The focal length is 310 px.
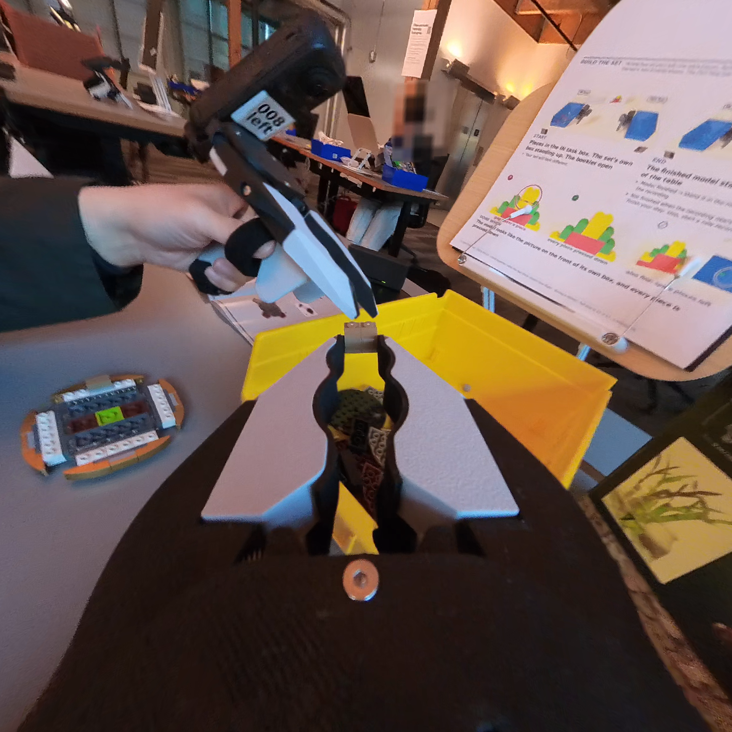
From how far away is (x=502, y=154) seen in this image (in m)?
0.398

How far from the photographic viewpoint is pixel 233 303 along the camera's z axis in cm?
43.9

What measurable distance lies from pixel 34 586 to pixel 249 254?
0.745 ft

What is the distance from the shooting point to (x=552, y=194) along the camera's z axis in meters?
0.352

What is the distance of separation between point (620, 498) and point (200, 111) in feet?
1.429

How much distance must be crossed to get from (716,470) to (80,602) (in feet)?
1.289

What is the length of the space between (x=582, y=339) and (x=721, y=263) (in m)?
0.114

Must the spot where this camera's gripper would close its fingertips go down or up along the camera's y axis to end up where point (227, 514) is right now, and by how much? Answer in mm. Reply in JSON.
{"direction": "down", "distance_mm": 44}

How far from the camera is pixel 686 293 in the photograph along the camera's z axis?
27.3cm

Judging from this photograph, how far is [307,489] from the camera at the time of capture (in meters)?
0.069

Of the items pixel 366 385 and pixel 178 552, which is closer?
pixel 178 552

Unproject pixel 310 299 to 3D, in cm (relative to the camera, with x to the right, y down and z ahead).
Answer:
(-4.9, -5.9, 27.1)

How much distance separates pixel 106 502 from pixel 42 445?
0.066 metres

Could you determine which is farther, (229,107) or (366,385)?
(366,385)

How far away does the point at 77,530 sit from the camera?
0.195 meters

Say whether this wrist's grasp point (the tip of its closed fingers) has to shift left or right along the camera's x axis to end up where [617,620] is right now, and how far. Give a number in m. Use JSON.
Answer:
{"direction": "right", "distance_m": 0.041}

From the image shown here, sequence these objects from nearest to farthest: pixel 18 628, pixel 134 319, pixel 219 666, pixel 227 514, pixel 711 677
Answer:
1. pixel 219 666
2. pixel 227 514
3. pixel 18 628
4. pixel 711 677
5. pixel 134 319

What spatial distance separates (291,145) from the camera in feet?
9.011

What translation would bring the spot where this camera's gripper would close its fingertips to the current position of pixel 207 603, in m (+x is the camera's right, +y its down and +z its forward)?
(-0.023, 0.050, -0.106)

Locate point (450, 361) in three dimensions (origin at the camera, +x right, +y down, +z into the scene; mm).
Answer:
(119, -6, 429)

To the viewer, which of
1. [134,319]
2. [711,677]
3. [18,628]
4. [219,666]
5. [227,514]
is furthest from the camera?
[134,319]

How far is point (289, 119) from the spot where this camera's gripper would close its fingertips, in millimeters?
194

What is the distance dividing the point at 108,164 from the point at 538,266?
1.804 m

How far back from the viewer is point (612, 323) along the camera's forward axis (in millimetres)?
299

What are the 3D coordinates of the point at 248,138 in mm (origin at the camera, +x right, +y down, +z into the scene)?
(-86, -167, 226)

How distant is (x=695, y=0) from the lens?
0.968 feet

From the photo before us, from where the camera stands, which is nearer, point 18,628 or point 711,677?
point 18,628
